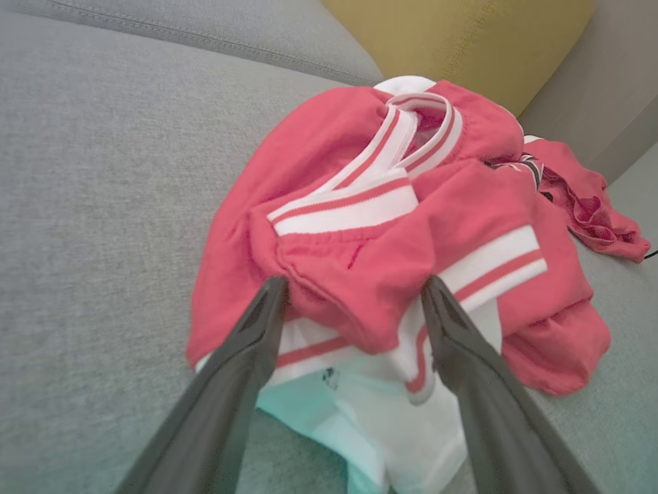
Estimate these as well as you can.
How far away from the viewer does point (533, 33) sit? Measure in millimetres.
Answer: 596 millimeters
Which is nearest the camera out of point (361, 206) and point (264, 455)?
Answer: point (264, 455)
Distance of point (12, 44) from the lens? Measure in millimetres.
Answer: 188 millimeters
How far is point (602, 442) from me, looking through this camera? Measure in millimetres.
Answer: 174 millimeters
Check whether point (333, 62) lies at a greater depth than point (371, 49). Reply YES or NO.
Answer: NO
If you stretched a string from point (371, 49) straight to point (533, 33), how long would it be? Measure in millimetres.
Answer: 302 millimeters
How far do you reckon point (264, 455) is from point (12, 44)? Measure in millimetres.
Answer: 248 millimeters
